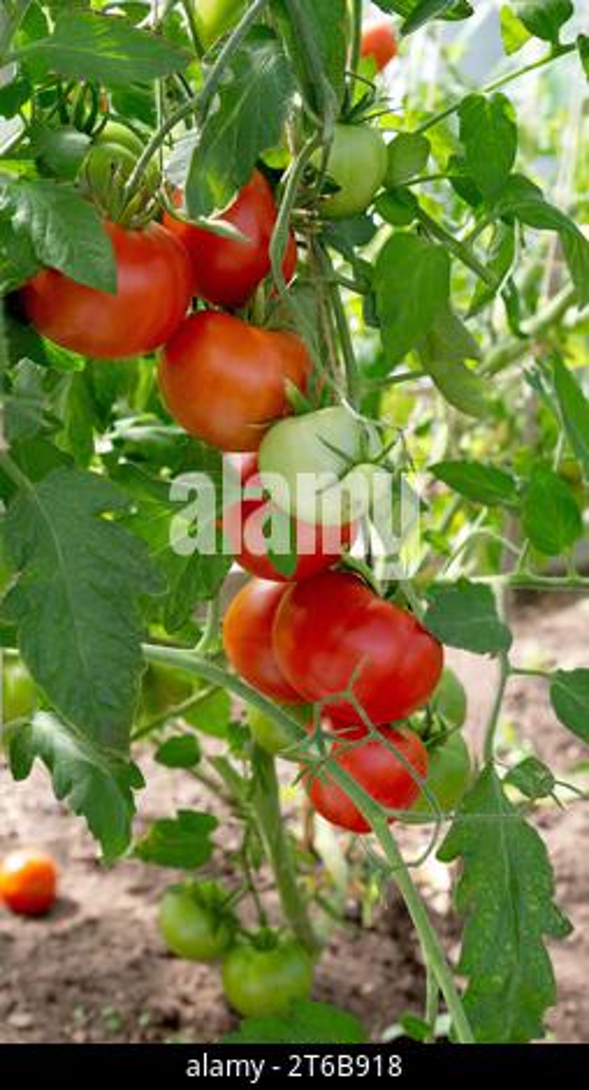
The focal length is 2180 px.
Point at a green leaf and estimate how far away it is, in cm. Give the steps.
Pixel: (504, 914)
Edges: (490, 766), (515, 1042)
Apparent size = √((515 - 490)² + (1042 - 766)²) = 277 px
Physical size ≈ 14.6 cm
Depth = focal length × physical size / apparent size = 2180 × 14.6 / 277 = 114.9 cm
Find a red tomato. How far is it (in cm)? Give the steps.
Pixel: (124, 309)
Edges: (35, 328), (188, 270)
Apparent size = √((188 - 35)² + (328 - 270)²) = 164 px
Physical size ≈ 7.7 cm
Depth = focal length × physical size / apparent size = 2180 × 7.7 / 164 = 102.4 cm
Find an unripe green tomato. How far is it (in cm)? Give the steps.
Pixel: (353, 170)
Edges: (342, 219), (365, 126)
Apparent size = √((365 - 342)² + (219 - 126)²) = 96 px
Physical size ≈ 4.7 cm
Depth = focal length × physical size / apparent size = 2180 × 4.7 / 96 = 106.7 cm
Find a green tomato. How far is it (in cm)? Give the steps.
Pixel: (323, 467)
Edges: (260, 446), (388, 490)
Apparent size = √((388 - 260)² + (490 - 446)²) = 135 px
Physical size ≈ 6.3 cm
Depth = focal length × physical size / apparent size = 2180 × 6.3 / 135 = 101.7 cm
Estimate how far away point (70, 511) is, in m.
1.005
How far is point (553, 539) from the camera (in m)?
1.247
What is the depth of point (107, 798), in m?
1.163
